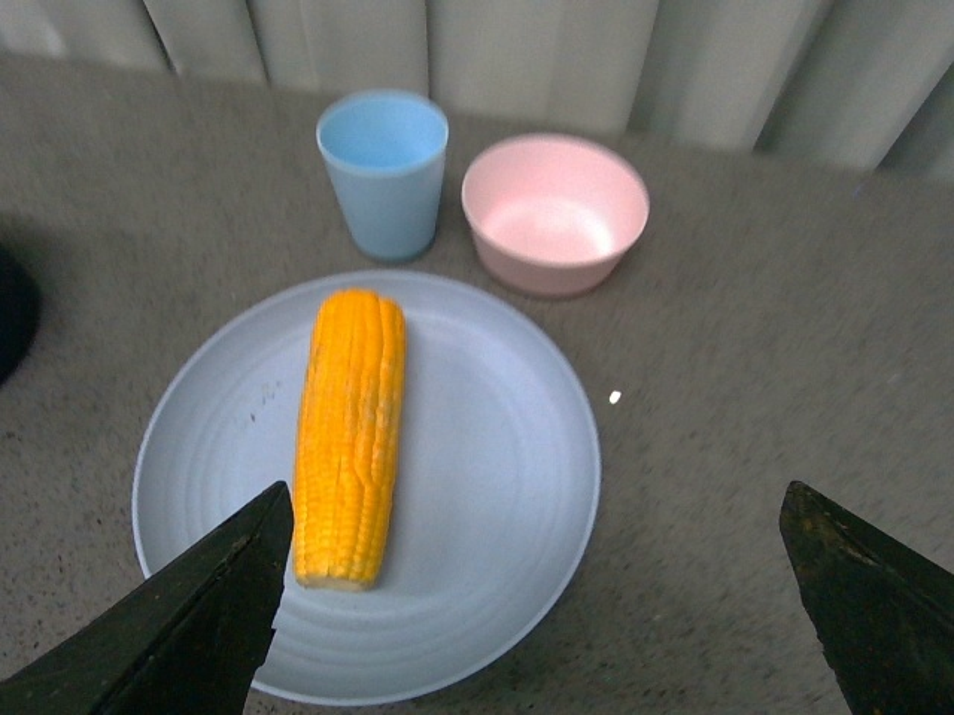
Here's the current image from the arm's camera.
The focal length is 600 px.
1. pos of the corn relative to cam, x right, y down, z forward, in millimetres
(-60, 25, 277)
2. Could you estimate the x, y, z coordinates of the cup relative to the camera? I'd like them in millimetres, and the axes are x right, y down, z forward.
(-62, -148, 385)
